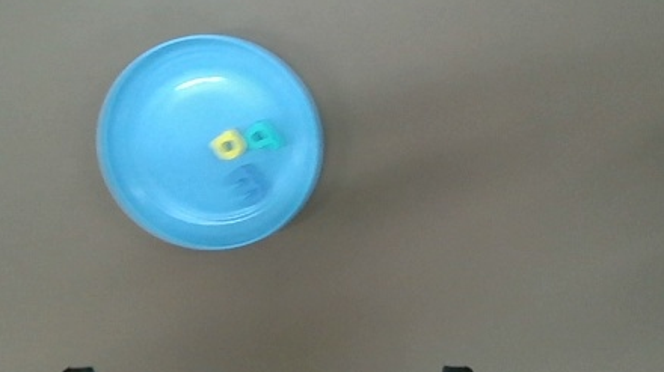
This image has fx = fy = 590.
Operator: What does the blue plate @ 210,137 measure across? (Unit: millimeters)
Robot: 201 millimeters.
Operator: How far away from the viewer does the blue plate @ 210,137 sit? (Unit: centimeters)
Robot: 54.0 centimeters.
